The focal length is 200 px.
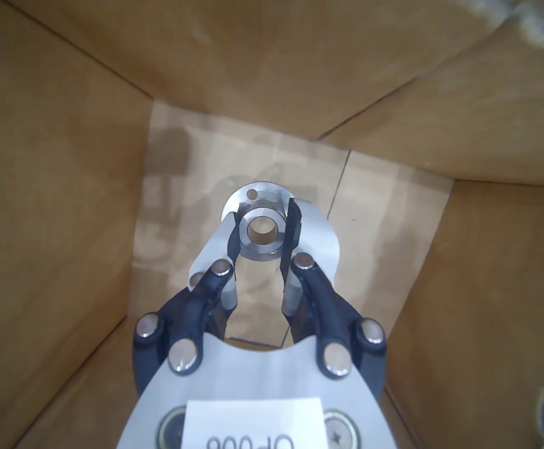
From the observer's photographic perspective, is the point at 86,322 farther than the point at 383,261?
No

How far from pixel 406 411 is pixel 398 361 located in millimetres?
46

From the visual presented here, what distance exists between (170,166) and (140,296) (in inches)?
5.35

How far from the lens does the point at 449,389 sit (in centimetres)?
15.2

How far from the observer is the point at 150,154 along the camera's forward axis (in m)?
0.176

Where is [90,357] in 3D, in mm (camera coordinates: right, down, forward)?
(-145, 116, 157)

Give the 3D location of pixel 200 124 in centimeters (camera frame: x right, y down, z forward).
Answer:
(-5.8, -8.3, 18.0)

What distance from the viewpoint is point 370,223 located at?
0.212 meters

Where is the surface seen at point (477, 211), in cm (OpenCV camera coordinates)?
(19.2, -0.6, 16.8)

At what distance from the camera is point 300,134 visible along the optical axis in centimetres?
17.9

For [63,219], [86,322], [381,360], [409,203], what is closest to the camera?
[381,360]

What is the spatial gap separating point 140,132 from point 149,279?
13.9cm

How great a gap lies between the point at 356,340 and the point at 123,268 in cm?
20.1

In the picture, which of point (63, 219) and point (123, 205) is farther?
point (123, 205)

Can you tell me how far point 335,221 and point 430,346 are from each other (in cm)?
15.0

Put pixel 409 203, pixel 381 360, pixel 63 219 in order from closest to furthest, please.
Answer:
pixel 381 360 < pixel 63 219 < pixel 409 203

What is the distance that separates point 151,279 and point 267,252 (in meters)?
0.139

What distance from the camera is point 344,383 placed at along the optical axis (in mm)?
56

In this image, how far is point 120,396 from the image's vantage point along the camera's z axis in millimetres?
139

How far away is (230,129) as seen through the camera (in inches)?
7.22

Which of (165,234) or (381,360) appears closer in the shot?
(381,360)

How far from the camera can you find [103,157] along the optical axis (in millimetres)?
133

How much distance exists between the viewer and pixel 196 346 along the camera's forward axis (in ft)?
0.196
